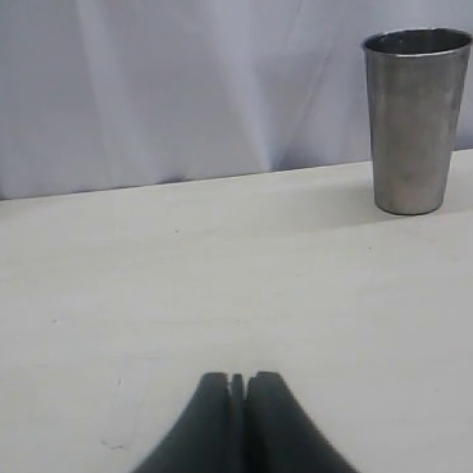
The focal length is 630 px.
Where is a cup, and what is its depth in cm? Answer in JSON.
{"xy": [415, 67], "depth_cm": 47.9}
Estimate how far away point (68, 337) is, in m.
0.452
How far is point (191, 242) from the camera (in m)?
0.556
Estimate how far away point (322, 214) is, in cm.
57.6
